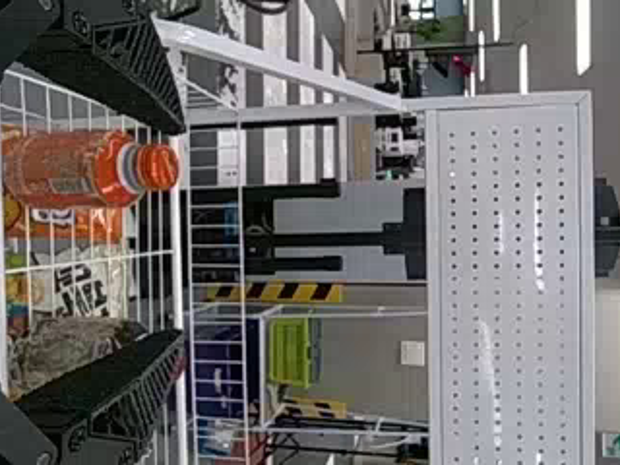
the orange bottle seen at (72, 169) depth value ... 32.9 cm
depth of the surface at (20, 289) ... 51.3 cm
camera range to the surface at (471, 436) ... 49.7 cm
viewer distance to the surface at (250, 270) ... 183.6 cm
Distance (the orange bottle seen at (72, 169), the surface at (547, 35)) ... 572.4 cm
